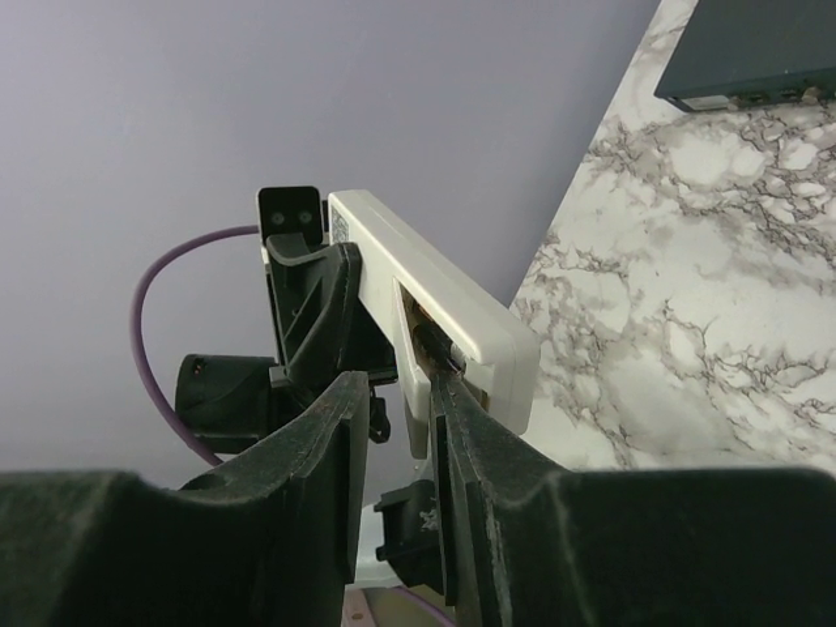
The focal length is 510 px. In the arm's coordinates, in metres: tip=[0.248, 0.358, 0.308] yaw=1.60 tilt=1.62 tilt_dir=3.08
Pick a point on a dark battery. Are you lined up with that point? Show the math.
Dark battery: at (435, 348)
Going straight down, the gripper lands at: (422, 391)
Gap right in the picture ≈ 0.008 m
Gap up in the picture ≈ 0.011 m
Picture right, in the arm's axes = (cos(yaw), sin(yaw)) = (cos(1.60), sin(1.60)) = (-0.029, 1.000)
Picture up, in the arm's axes = (-sin(yaw), cos(yaw)) = (-1.000, -0.029)
Move = gap right × picture right + gap up × picture up = 0.008 × (-0.029, 1.000) + 0.011 × (-1.000, -0.029) = (-0.011, 0.008) m
New position = tip + move = (0.248, 0.358) + (-0.011, 0.008) = (0.237, 0.366) m
Length of the move = √((-0.011)² + 0.008²) = 0.014 m
Lined up (within 0.02 m)? 0.014 < 0.02, so yes
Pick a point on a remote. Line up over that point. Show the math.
Remote: at (452, 302)
Going straight down, the gripper lands at: (422, 391)
Gap right in the picture ≈ 0.023 m
Gap up in the picture ≈ 0.014 m
Picture right, in the arm's axes = (cos(yaw), sin(yaw)) = (cos(1.60), sin(1.60)) = (-0.029, 1.000)
Picture up, in the arm's axes = (-sin(yaw), cos(yaw)) = (-1.000, -0.029)
Move = gap right × picture right + gap up × picture up = 0.023 × (-0.029, 1.000) + 0.014 × (-1.000, -0.029) = (-0.015, 0.023) m
New position = tip + move = (0.248, 0.358) + (-0.015, 0.023) = (0.233, 0.381) m
Length of the move = √((-0.015)² + 0.023²) = 0.027 m
Lined up before the move (within 0.02 m)? 0.027 ≥ 0.02, so no
